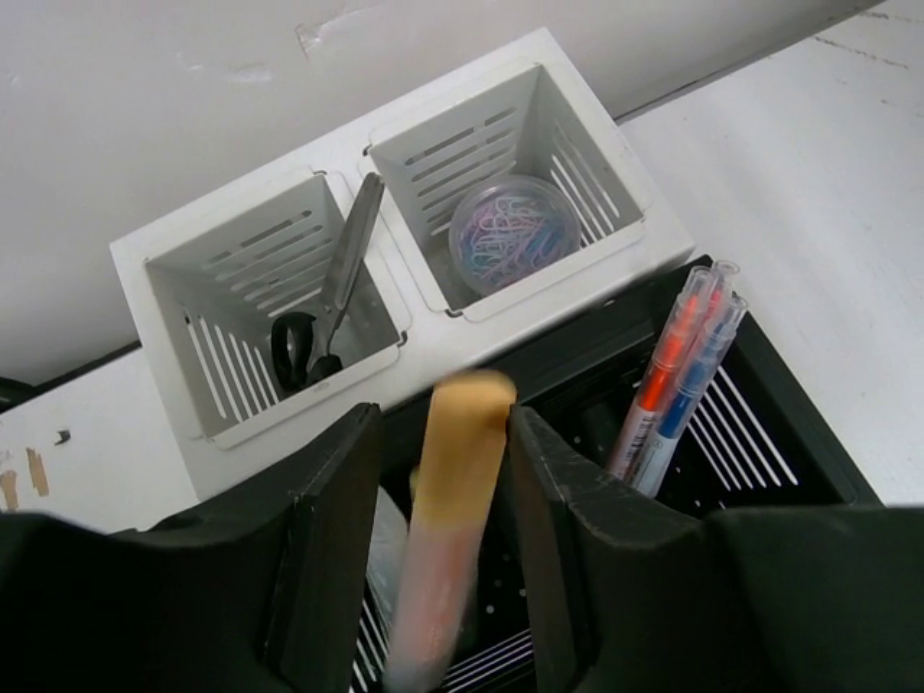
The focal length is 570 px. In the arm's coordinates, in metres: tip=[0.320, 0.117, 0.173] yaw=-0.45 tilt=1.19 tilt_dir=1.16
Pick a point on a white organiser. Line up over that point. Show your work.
White organiser: at (238, 259)
Spot straight below the gripper: (447, 422)
Gap right in the image ≈ -0.093 m
Gap up in the image ≈ 0.078 m
Image right, in the arm's axes = (cos(yaw), sin(yaw)) = (cos(-0.45), sin(-0.45)) = (0.900, -0.435)
Image up, in the arm's axes = (-sin(yaw), cos(yaw)) = (0.435, 0.900)
Move = gap right * image right + gap up * image up = -0.093 * (0.900, -0.435) + 0.078 * (0.435, 0.900) = (-0.050, 0.111) m
New position = tip + move = (0.320, 0.117) + (-0.050, 0.111) = (0.270, 0.228) m
Length of the move = sqrt((-0.050)^2 + 0.111^2) = 0.122 m
Lined up before the move (within 0.02 m)? 0.122 >= 0.02, so no
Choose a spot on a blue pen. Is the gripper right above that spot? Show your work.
Blue pen: at (716, 335)
Spot straight below the gripper: (447, 422)
Gap right in the image ≈ 0.080 m
Gap up in the image ≈ 0.026 m
Image right, in the arm's axes = (cos(yaw), sin(yaw)) = (cos(-0.45), sin(-0.45)) = (0.900, -0.435)
Image up, in the arm's axes = (-sin(yaw), cos(yaw)) = (0.435, 0.900)
Move = gap right * image right + gap up * image up = 0.080 * (0.900, -0.435) + 0.026 * (0.435, 0.900) = (0.083, -0.011) m
New position = tip + move = (0.320, 0.117) + (0.083, -0.011) = (0.403, 0.106) m
Length of the move = sqrt(0.083^2 + (-0.011)^2) = 0.084 m
Lined up (within 0.02 m)? 0.084 >= 0.02, so no
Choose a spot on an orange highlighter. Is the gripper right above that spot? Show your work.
Orange highlighter: at (690, 306)
Spot straight below the gripper: (447, 422)
Gap right in the image ≈ 0.073 m
Gap up in the image ≈ 0.035 m
Image right, in the arm's axes = (cos(yaw), sin(yaw)) = (cos(-0.45), sin(-0.45)) = (0.900, -0.435)
Image up, in the arm's axes = (-sin(yaw), cos(yaw)) = (0.435, 0.900)
Move = gap right * image right + gap up * image up = 0.073 * (0.900, -0.435) + 0.035 * (0.435, 0.900) = (0.081, 0.000) m
New position = tip + move = (0.320, 0.117) + (0.081, 0.000) = (0.401, 0.117) m
Length of the move = sqrt(0.081^2 + 0.000^2) = 0.081 m
Lined up (within 0.02 m)? 0.081 >= 0.02, so no
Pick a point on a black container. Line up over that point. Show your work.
Black container: at (758, 446)
Spot straight below the gripper: (447, 422)
Gap right in the image ≈ 0.103 m
Gap up in the image ≈ -0.001 m
Image right, in the arm's axes = (cos(yaw), sin(yaw)) = (cos(-0.45), sin(-0.45)) = (0.900, -0.435)
Image up, in the arm's axes = (-sin(yaw), cos(yaw)) = (0.435, 0.900)
Move = gap right * image right + gap up * image up = 0.103 * (0.900, -0.435) + (-0.001) * (0.435, 0.900) = (0.092, -0.046) m
New position = tip + move = (0.320, 0.117) + (0.092, -0.046) = (0.412, 0.071) m
Length of the move = sqrt(0.092^2 + (-0.046)^2) = 0.103 m
Lined up before the move (within 0.02 m)? 0.103 >= 0.02, so no
